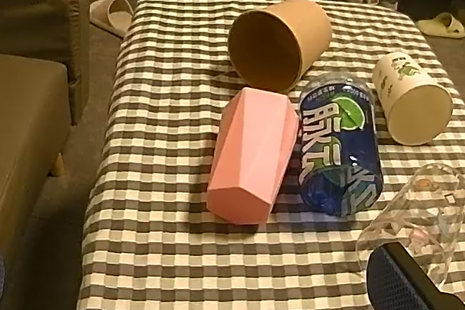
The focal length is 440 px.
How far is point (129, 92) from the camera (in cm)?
44.5
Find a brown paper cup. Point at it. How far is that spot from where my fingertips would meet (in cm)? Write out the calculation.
Where the fingertips would meet: pixel (183, 233), depth ≈ 13.1 cm
Brown paper cup: pixel (273, 43), depth ≈ 45.2 cm
Ahead = object depth - fingertip depth = 45.2 - 13.1 = 32.1 cm
Right of the fingertips ≈ 9.4 cm
Down from the fingertips ≈ -11.2 cm
Total distance = √(ahead² + right² + down²) = √(32.1² + 9.4² + (-11.2)²) = 35.3 cm
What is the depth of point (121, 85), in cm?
45.7
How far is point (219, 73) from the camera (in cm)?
47.3
